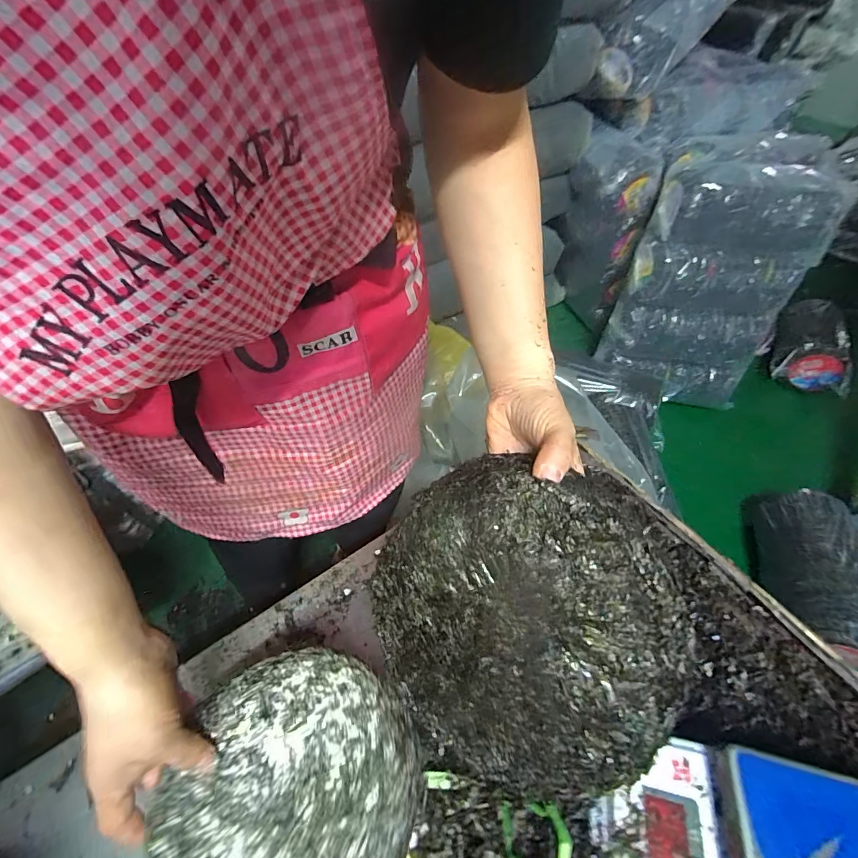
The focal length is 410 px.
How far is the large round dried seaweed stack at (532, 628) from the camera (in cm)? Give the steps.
Edge pixels: (526, 455), (526, 797)
Real span ~ 22.9 cm
Span in the image = 797 - 455 = 342 px
Depth = focal length * real span / span in the image = 410 * 22.9 / 342 = 27.5 cm
